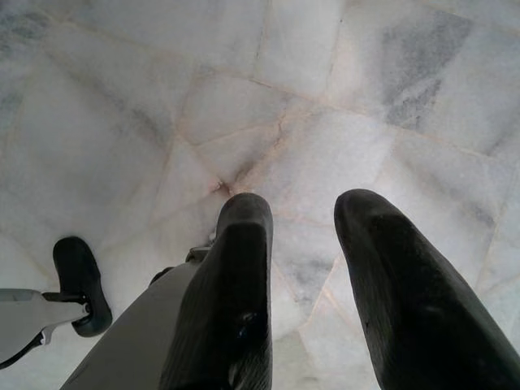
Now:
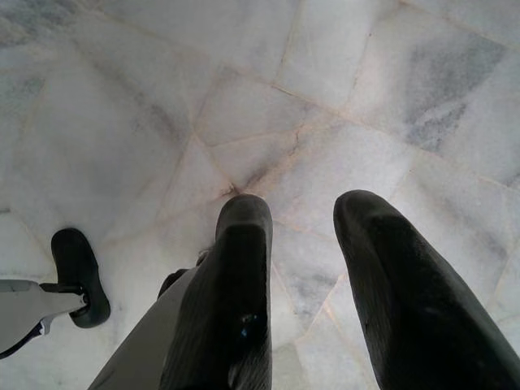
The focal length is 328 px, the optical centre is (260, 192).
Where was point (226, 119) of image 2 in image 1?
[208, 116]
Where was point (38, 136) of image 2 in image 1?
[22, 152]
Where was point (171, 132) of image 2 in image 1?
[154, 134]
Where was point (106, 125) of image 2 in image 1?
[90, 134]
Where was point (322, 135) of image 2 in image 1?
[304, 123]
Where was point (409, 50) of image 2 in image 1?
[381, 33]
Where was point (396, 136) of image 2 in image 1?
[376, 117]
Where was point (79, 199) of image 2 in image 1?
[69, 211]
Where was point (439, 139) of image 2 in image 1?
[418, 116]
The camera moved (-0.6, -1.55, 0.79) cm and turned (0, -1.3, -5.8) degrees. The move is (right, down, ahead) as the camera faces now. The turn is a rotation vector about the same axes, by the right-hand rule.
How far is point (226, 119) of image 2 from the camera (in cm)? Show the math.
In image 1: (208, 116)
Lens distortion: small
Without the rotation = (208, 116) rotated by (0, 1.3, 5.8) degrees = (223, 112)
Parallax in y = 112 - 119 = -7 px, too small to triangulate
Estimated depth ≈ 65.6 cm
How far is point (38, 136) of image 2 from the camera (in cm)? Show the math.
In image 1: (22, 152)
Lens distortion: small
Without the rotation = (22, 152) rotated by (0, 1.3, 5.8) degrees = (38, 130)
Parallax in y = 130 - 136 = -6 px, too small to triangulate
Estimated depth ≈ 66.4 cm
